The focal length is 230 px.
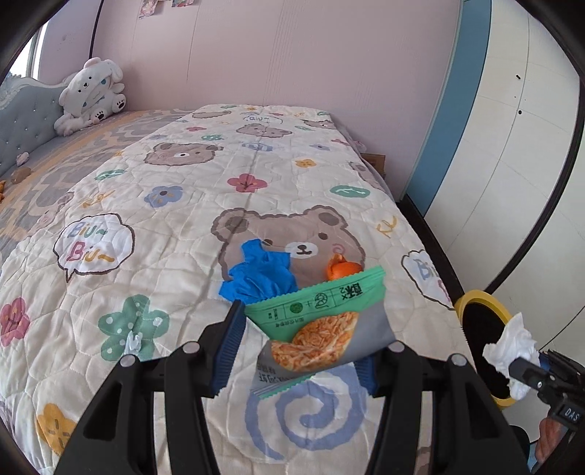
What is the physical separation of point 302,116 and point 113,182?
3.795ft

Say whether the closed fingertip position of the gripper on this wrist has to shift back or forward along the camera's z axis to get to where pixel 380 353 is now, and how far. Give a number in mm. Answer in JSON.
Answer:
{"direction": "back", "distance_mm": 56}

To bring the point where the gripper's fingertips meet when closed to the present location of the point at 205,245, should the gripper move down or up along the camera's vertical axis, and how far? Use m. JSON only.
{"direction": "up", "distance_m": 0.039}

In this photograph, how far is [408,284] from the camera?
0.31 m

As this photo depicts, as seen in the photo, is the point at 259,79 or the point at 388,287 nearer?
the point at 388,287

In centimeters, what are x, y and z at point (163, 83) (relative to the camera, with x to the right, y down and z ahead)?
(-98.0, -125.7, 115.2)

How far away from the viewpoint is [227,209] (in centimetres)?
37.0

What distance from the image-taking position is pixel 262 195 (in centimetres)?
43.1

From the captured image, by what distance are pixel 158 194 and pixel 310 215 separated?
0.30 meters

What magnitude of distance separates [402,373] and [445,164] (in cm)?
154.0

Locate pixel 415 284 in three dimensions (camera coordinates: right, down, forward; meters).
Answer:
(0.195, 0.056, 0.315)

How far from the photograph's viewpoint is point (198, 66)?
43.04 inches

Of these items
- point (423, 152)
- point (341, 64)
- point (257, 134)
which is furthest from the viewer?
point (423, 152)

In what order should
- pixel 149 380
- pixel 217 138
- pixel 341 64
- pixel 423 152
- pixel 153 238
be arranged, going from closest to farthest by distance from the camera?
pixel 149 380, pixel 153 238, pixel 217 138, pixel 341 64, pixel 423 152

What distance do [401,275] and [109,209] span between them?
53.2 cm

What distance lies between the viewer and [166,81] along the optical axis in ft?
3.75

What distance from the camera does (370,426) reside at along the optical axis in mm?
150

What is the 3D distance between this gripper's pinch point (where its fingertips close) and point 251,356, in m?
0.11

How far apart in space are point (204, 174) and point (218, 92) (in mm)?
1267

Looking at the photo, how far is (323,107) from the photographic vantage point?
1.31 metres

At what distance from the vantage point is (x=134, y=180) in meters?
0.41

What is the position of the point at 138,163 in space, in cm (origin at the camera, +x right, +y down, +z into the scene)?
(-42.3, -23.5, 47.9)

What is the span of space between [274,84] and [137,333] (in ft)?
5.18

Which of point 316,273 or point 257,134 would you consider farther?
point 257,134

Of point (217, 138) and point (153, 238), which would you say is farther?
point (217, 138)

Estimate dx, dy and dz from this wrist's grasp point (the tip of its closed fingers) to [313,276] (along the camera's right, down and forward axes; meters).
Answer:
(0.027, 0.001, 0.162)

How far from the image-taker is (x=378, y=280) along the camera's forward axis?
9.0 centimetres
